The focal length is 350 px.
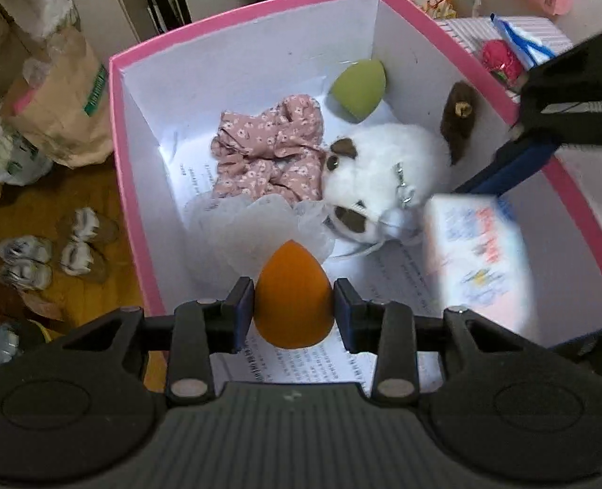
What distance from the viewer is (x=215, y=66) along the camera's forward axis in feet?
0.716

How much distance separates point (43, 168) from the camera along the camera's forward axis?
85.3 cm

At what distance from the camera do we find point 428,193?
0.194m

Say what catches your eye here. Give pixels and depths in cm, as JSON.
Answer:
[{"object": "blue-and-white packet", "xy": [518, 38], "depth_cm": 26.5}, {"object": "pink box", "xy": [239, 12], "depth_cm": 18.9}, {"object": "white plush toy", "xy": [386, 178], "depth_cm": 19.0}]

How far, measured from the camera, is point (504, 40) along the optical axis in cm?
27.8

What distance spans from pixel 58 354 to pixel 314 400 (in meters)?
0.056

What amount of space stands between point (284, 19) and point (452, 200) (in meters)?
0.164

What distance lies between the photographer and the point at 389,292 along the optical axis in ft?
0.754

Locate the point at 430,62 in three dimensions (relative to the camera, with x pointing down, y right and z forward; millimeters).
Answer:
(-121, 89, 205)

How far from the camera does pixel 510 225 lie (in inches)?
5.46

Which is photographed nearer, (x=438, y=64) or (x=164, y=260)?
(x=164, y=260)

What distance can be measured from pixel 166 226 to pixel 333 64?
0.183 m

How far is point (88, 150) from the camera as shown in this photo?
2.696 feet

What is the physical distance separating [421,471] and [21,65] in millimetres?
1172

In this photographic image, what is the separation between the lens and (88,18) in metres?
0.765

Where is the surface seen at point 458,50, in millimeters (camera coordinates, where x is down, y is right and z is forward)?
(-115, 98, 175)

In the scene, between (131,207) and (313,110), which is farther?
(313,110)

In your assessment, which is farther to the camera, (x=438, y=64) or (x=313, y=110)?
(x=313, y=110)
